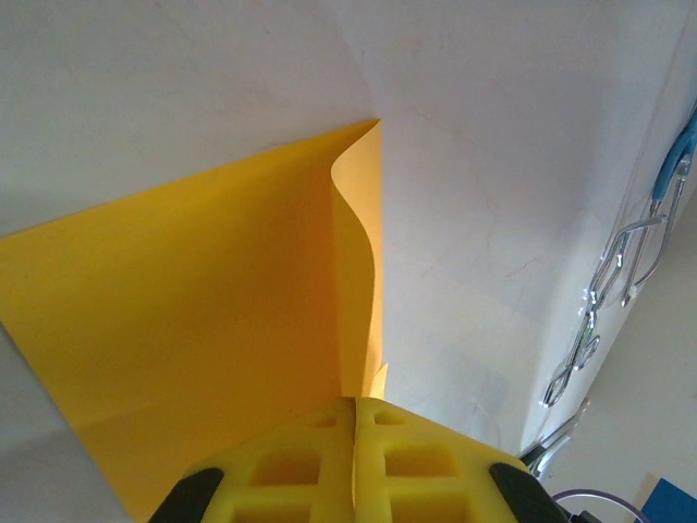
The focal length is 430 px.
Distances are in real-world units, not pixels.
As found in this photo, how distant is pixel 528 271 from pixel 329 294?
0.536ft

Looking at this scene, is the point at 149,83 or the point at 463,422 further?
the point at 463,422

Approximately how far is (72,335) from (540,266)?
249mm

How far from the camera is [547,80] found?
0.18 metres

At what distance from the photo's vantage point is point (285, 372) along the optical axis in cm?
13.5

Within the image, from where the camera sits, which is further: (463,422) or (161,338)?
(463,422)

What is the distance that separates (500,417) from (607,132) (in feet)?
0.74

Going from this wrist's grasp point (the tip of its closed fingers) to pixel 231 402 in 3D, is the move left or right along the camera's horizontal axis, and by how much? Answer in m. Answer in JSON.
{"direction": "left", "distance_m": 0.036}

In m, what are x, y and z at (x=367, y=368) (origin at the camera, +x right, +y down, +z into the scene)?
(0.007, 0.041, 0.164)

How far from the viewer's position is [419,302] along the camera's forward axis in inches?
7.06

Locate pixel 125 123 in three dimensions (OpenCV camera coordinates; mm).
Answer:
(-41, -25, 79)

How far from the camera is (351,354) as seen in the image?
0.15m

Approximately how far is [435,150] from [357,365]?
0.08m

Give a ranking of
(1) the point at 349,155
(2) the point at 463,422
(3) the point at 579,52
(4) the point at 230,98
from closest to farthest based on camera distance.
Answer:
(4) the point at 230,98, (1) the point at 349,155, (3) the point at 579,52, (2) the point at 463,422

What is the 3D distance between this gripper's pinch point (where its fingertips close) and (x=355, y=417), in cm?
1.5

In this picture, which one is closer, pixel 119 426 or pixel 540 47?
pixel 119 426

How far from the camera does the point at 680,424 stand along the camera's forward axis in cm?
60.8

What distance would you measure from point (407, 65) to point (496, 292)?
0.15 metres

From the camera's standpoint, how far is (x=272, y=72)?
0.308ft

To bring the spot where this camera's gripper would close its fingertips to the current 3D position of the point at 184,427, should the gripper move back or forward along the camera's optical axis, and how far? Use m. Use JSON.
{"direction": "forward", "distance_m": 0.024}

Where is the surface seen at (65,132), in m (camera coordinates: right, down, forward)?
(-0.049, -0.022, 0.073)

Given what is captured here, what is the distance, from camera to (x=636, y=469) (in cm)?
64.5

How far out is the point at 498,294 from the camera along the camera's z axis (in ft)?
0.77

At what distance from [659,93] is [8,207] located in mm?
360

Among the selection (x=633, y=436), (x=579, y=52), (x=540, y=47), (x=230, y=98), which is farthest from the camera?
(x=633, y=436)

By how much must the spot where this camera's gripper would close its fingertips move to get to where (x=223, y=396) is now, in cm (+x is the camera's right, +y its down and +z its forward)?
(-3.7, 0.4, 2.8)

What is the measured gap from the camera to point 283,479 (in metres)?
0.07
